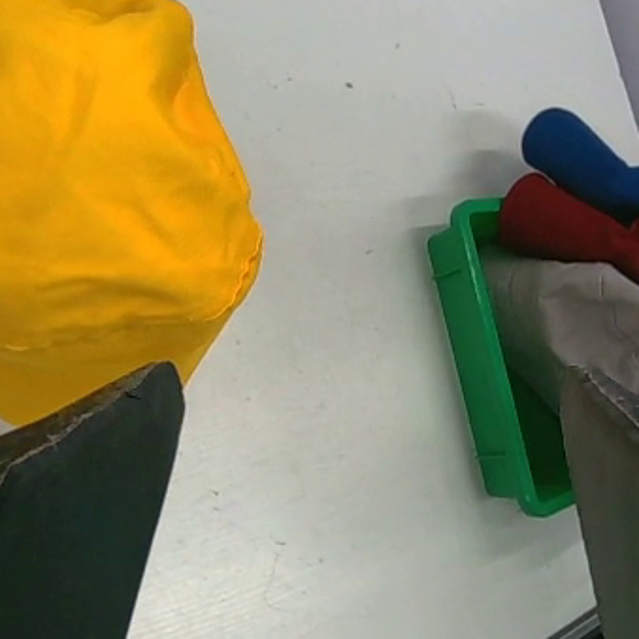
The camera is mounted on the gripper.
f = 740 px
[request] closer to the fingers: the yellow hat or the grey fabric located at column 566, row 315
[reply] the yellow hat
